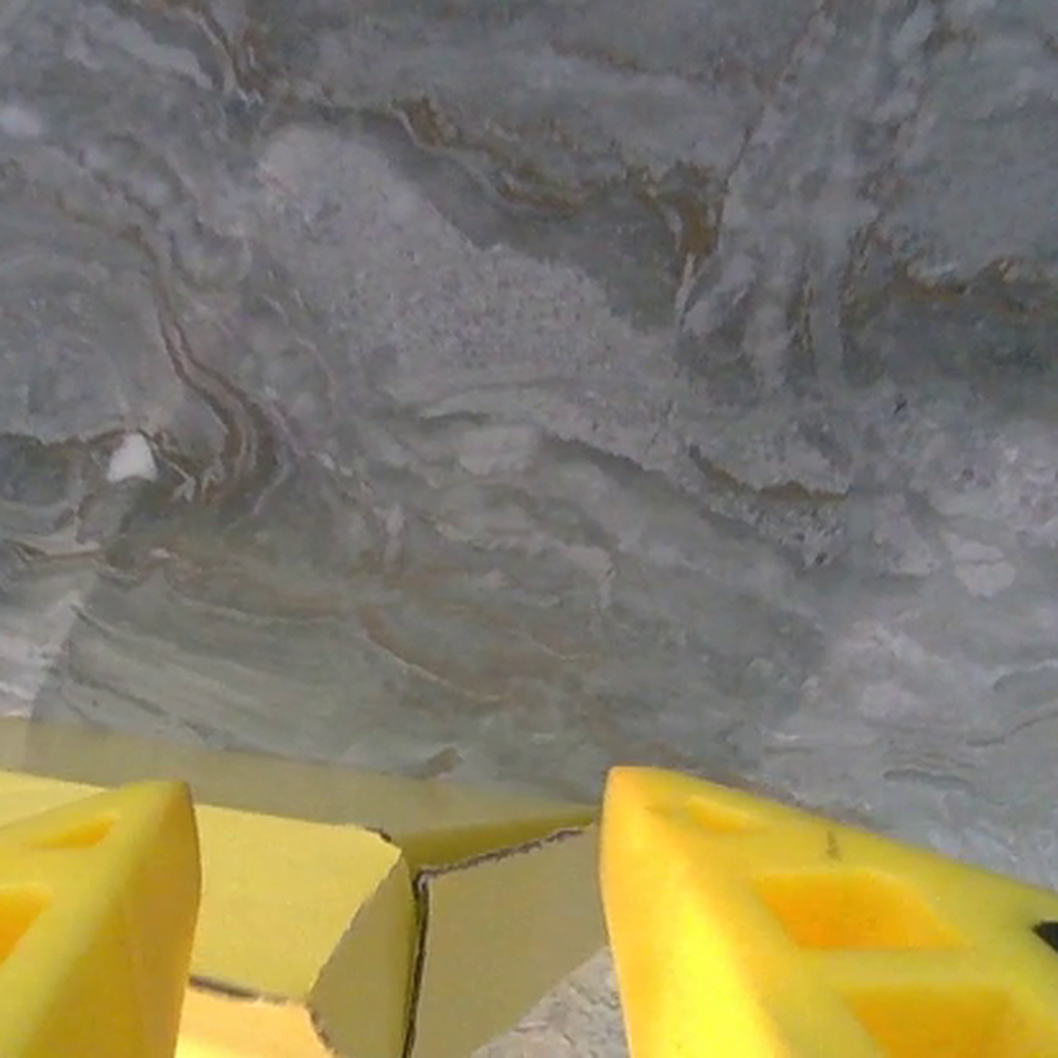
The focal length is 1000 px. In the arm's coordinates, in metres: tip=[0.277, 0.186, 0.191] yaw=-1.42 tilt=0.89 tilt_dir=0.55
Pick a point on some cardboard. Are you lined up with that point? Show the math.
Cardboard: at (382, 916)
Where the gripper would land, going straight down: (719, 812)
Offset right in the image ≈ -0.020 m
Offset up in the image ≈ -0.011 m
Image right, in the arm's axes = (cos(yaw), sin(yaw)) = (cos(-1.42), sin(-1.42)) = (0.150, -0.989)
Image up, in the arm's axes = (-sin(yaw), cos(yaw)) = (0.989, 0.150)
Move = offset right × image right + offset up × image up = -0.020 × (0.150, -0.989) + (-0.011) × (0.989, 0.150) = (-0.014, 0.018) m
New position = tip + move = (0.277, 0.186) + (-0.014, 0.018) = (0.263, 0.204) m
Distance to move = √((-0.014)² + 0.018²) = 0.023 m
Lined up (within 0.02 m)? 0.023 ≥ 0.02, so no
